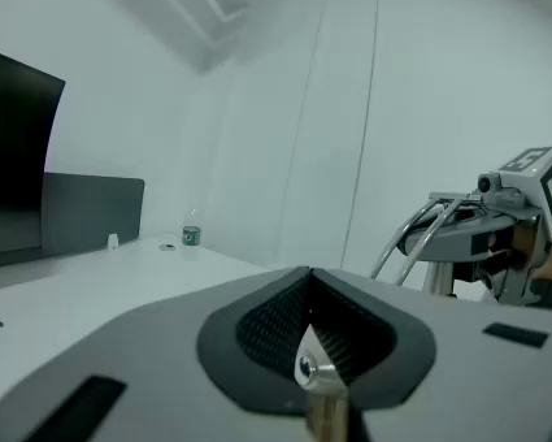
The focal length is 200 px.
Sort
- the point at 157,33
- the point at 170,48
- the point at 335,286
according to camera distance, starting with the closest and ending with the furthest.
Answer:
1. the point at 335,286
2. the point at 157,33
3. the point at 170,48

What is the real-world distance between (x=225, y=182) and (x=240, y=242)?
28.9 centimetres

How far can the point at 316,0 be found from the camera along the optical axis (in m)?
0.649

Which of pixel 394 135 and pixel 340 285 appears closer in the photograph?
pixel 340 285

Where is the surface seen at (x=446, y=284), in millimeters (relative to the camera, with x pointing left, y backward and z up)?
(-174, -163, -77)

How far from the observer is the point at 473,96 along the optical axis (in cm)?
50.2

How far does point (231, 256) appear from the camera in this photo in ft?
3.140

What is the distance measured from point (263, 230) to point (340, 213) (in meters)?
0.348

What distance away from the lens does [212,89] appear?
2.602ft

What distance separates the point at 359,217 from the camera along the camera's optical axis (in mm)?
757

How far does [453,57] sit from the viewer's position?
489mm

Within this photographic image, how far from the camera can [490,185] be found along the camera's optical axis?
5.17 inches

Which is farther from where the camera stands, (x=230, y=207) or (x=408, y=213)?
(x=230, y=207)

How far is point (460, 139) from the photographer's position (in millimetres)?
567

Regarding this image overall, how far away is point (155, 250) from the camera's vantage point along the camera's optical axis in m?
0.732

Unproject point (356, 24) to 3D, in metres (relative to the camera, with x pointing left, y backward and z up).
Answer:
(-0.376, -0.615, 0.979)

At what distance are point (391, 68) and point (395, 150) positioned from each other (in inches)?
15.96

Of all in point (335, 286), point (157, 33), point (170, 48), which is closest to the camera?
point (335, 286)

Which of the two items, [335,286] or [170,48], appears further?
[170,48]

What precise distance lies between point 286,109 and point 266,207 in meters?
0.453

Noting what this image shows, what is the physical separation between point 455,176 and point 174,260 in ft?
3.793

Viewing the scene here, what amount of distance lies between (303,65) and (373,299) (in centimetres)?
101.1

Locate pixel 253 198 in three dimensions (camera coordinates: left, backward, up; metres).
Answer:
(0.100, -0.886, 0.100)
